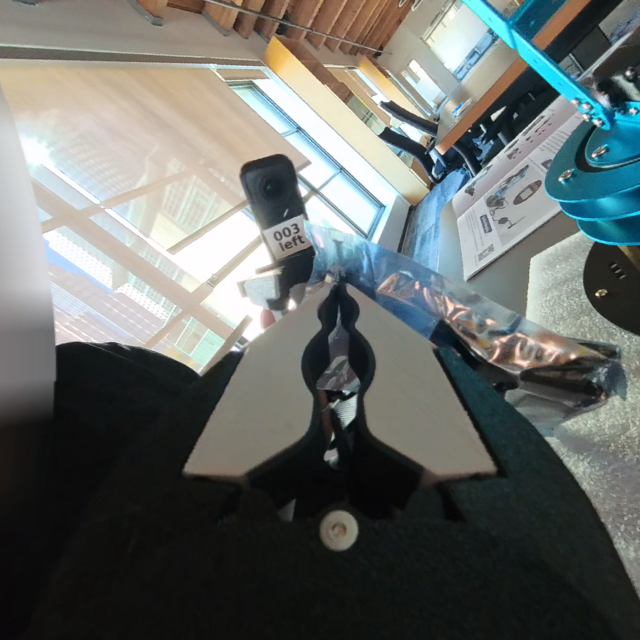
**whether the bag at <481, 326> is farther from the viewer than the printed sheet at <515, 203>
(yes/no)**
No.

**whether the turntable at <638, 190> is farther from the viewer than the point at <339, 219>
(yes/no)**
No.

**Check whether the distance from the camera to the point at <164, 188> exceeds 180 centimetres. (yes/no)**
Yes.

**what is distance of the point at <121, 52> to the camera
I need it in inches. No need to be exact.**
100 inches.

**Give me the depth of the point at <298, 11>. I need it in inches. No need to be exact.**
197 inches.

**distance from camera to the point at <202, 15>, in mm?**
3892 millimetres.

